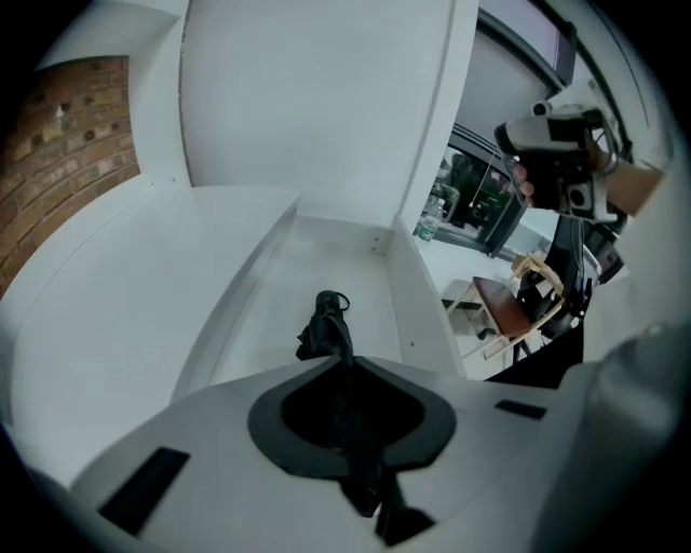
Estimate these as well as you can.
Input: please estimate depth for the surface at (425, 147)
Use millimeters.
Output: 510 millimeters
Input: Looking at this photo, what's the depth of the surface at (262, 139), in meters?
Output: 0.504 meters
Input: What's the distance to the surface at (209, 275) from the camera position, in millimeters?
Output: 150 millimeters
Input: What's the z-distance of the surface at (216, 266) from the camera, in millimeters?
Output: 161 millimeters
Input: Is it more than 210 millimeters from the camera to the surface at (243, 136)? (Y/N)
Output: Y
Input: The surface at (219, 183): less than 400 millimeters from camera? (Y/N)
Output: N
